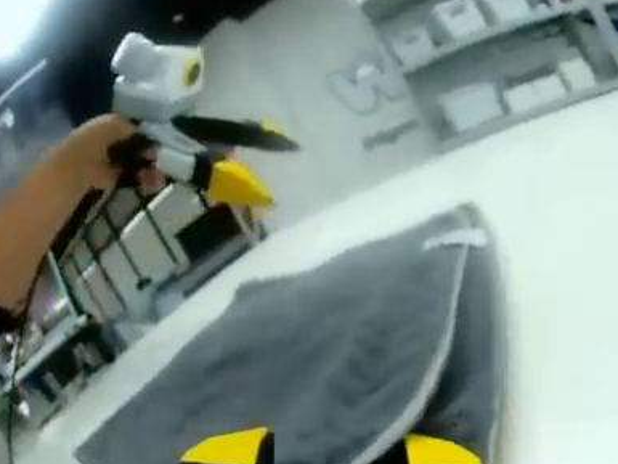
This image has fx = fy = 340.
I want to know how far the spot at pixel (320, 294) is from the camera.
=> Roughly 0.303 m from the viewpoint.
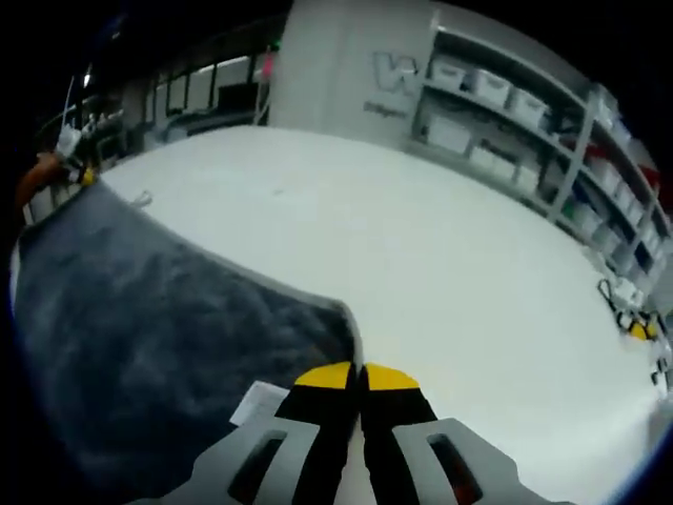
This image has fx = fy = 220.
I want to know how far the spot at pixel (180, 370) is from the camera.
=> Roughly 0.090 m from the viewpoint.
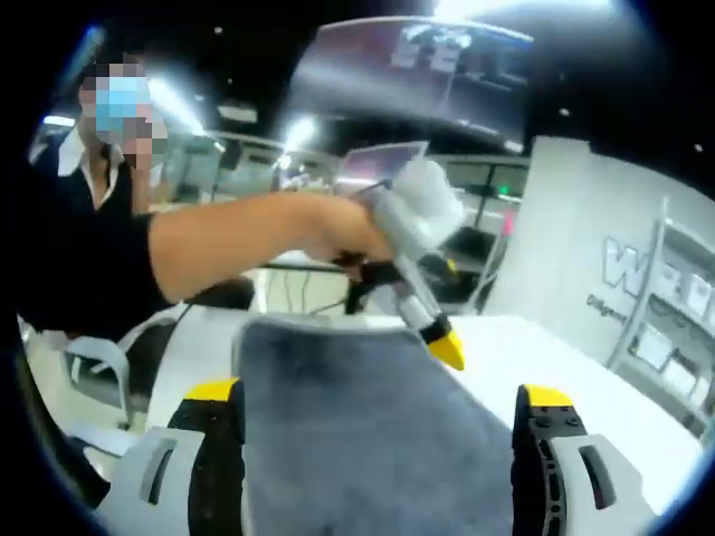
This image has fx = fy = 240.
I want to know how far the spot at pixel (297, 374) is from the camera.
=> Roughly 0.284 m from the viewpoint.
